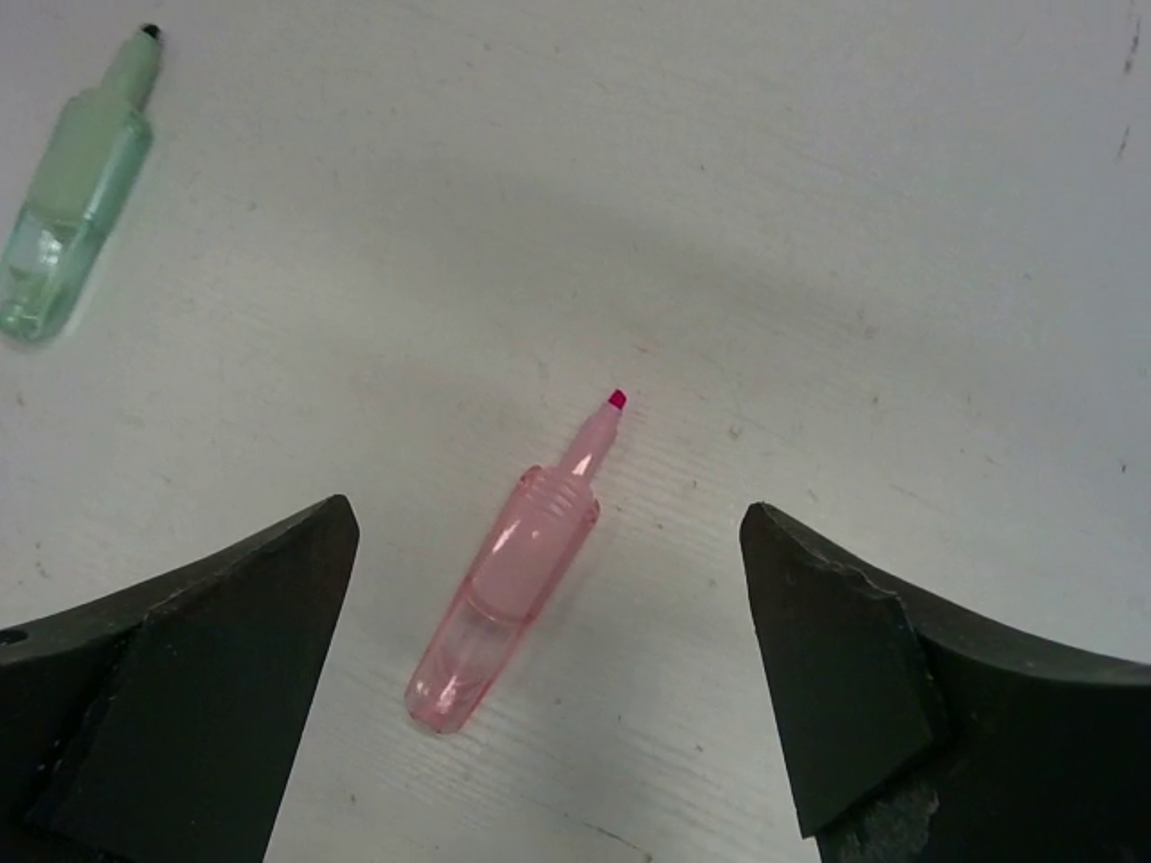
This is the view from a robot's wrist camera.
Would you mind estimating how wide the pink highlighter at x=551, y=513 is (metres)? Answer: 0.025
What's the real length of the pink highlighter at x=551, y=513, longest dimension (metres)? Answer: 0.116
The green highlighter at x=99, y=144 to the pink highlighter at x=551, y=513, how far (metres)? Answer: 0.194
